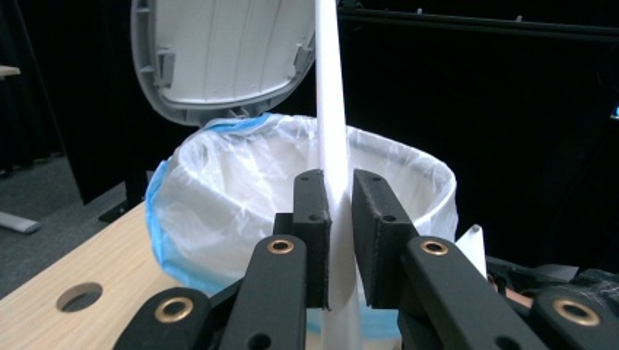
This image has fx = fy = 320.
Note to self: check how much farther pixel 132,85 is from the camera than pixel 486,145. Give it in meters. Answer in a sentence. Measured from the camera, pixel 132,85 sits behind pixel 486,145 by 0.229m.
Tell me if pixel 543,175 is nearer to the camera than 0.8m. no
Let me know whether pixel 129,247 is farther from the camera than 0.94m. no
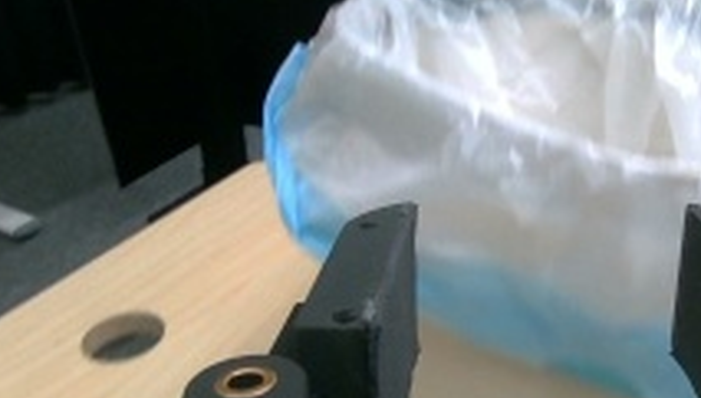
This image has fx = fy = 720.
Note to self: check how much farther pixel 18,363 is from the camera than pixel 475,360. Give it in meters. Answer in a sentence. Measured from the camera, pixel 18,363 sits behind pixel 475,360 by 0.239m.
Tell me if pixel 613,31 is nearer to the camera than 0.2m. no
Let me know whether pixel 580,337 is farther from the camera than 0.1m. yes
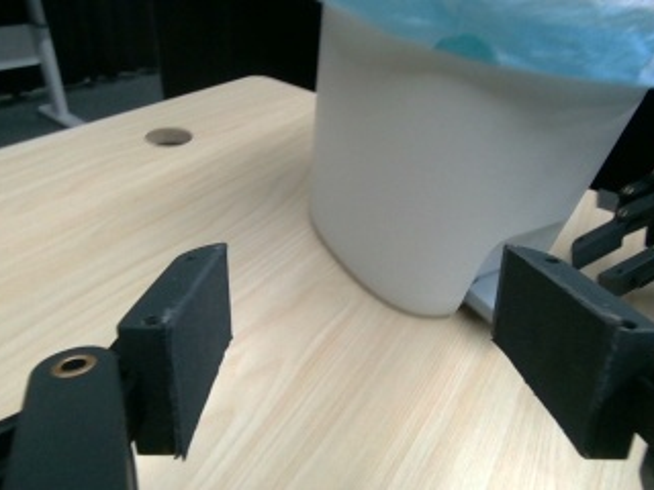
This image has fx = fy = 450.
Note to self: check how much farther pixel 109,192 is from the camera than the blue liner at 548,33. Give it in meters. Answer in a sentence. Measured from the camera, pixel 109,192 sits behind the blue liner at 548,33 by 0.207m.
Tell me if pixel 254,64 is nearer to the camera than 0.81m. no
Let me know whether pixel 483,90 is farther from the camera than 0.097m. yes
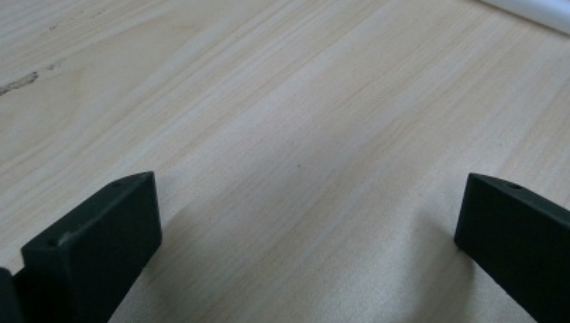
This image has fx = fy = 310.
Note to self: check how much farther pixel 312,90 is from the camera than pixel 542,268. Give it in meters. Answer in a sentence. Measured from the camera, pixel 312,90 sits behind pixel 542,268 by 0.063m.
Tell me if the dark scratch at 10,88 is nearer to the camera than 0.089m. no
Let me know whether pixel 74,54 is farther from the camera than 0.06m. yes
